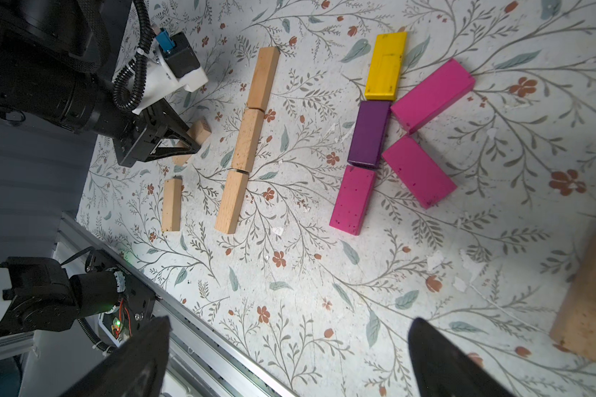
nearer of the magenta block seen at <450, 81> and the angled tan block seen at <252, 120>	The magenta block
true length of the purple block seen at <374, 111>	6.2 centimetres
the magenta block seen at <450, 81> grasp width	3.1 centimetres
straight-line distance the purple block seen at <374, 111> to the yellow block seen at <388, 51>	5.6 centimetres
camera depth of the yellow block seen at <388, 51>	23.6 centimetres
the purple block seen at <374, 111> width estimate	2.9 centimetres
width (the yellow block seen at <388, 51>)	2.8 centimetres
